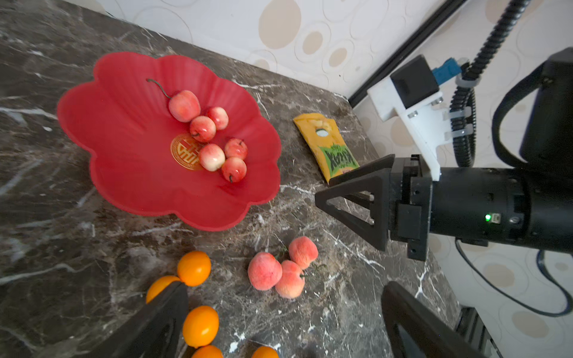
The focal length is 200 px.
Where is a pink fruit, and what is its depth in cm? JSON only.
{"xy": [265, 270], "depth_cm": 24.2}
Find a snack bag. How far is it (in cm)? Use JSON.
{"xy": [317, 127], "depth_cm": 49.7}
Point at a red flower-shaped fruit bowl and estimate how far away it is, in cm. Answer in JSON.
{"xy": [114, 116], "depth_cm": 23.5}
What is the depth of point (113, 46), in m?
0.307
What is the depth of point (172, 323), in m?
0.084
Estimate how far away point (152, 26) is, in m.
0.370
